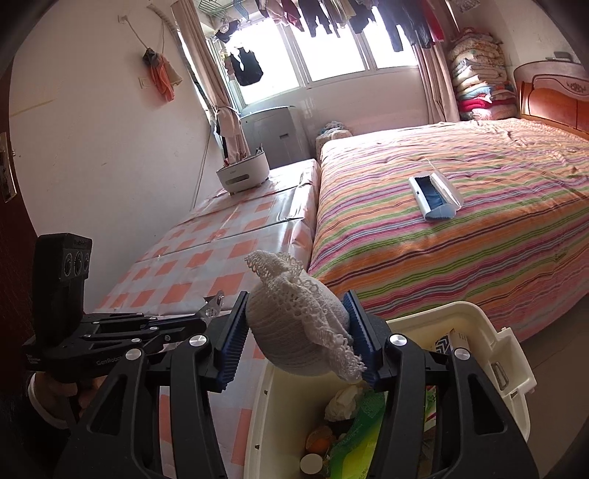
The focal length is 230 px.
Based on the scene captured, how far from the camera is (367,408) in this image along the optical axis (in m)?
0.188

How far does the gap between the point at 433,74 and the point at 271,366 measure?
9.603 ft

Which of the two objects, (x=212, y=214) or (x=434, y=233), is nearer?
(x=434, y=233)

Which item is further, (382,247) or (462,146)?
(462,146)

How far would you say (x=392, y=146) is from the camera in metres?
0.789

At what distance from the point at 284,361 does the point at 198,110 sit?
181.3cm

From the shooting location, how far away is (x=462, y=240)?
252 mm

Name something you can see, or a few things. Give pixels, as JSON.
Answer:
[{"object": "white foam fruit net", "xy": [294, 313]}]

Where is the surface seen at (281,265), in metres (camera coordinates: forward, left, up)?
(0.093, 0.006, -0.009)

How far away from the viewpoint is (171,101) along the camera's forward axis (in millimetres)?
1085

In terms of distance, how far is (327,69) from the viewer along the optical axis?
2041mm

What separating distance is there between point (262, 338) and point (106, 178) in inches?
39.66

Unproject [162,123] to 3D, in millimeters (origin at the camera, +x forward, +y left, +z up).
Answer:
(1011, 771, 687)

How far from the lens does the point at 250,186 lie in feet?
2.813

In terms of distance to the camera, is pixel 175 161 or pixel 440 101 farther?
pixel 440 101

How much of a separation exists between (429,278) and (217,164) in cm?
163.9

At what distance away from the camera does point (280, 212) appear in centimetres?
53.8

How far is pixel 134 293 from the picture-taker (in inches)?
16.51
